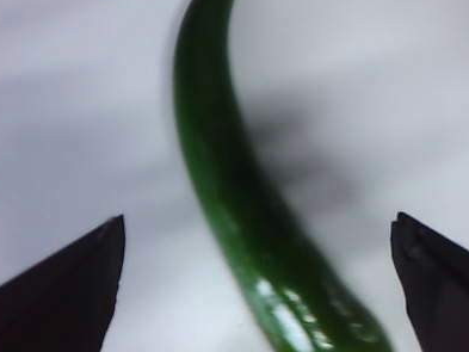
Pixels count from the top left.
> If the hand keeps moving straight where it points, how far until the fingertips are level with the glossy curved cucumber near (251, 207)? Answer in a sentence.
To be level with the glossy curved cucumber near (251, 207), the gripper must still advance 0.030 m.
